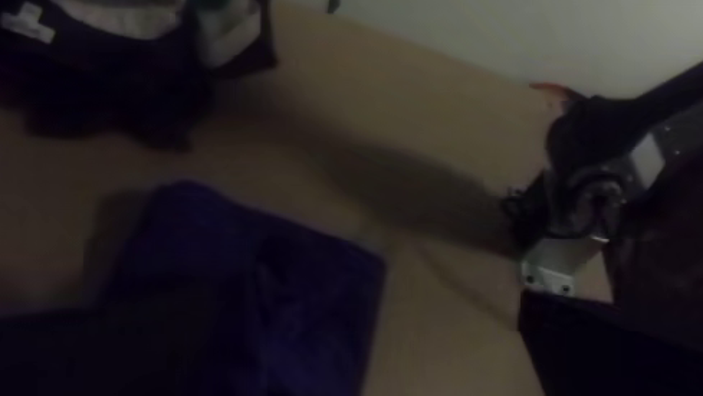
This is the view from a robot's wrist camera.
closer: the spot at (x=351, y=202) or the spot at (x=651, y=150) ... spot at (x=651, y=150)
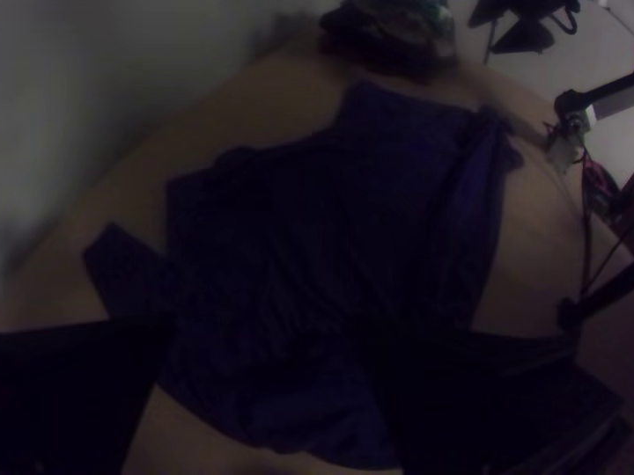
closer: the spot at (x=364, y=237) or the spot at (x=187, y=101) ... spot at (x=364, y=237)
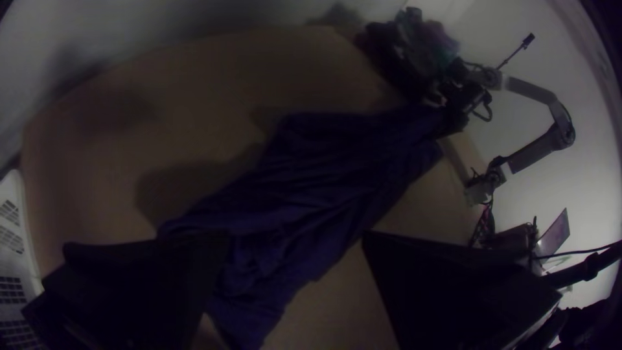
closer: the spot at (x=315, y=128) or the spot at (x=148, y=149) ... spot at (x=148, y=149)
